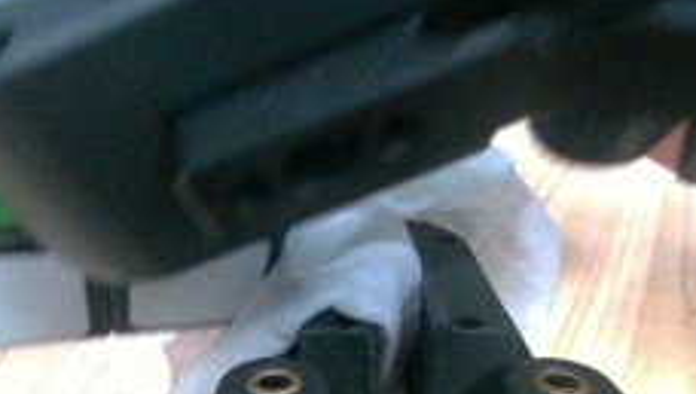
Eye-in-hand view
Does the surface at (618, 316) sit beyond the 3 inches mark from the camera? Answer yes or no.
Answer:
Yes
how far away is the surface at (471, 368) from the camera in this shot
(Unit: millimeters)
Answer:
Maybe 92 millimeters.
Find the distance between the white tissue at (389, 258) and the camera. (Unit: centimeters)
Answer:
About 10.7 centimeters.
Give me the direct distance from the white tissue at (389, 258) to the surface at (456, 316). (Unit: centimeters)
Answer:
My estimate is 1.6 centimeters.
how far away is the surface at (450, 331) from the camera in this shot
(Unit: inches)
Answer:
It's 3.6 inches away.
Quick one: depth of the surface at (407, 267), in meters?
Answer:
Around 0.107 meters.
